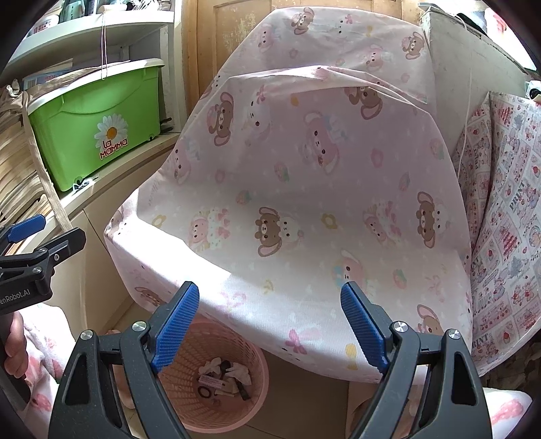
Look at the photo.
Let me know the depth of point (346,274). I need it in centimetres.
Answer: 23.3
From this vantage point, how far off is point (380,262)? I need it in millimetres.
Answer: 245
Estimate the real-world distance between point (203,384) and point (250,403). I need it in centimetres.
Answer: 14.4
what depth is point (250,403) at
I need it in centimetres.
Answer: 38.8
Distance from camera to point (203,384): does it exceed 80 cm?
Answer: No
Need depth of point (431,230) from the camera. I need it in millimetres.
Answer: 275
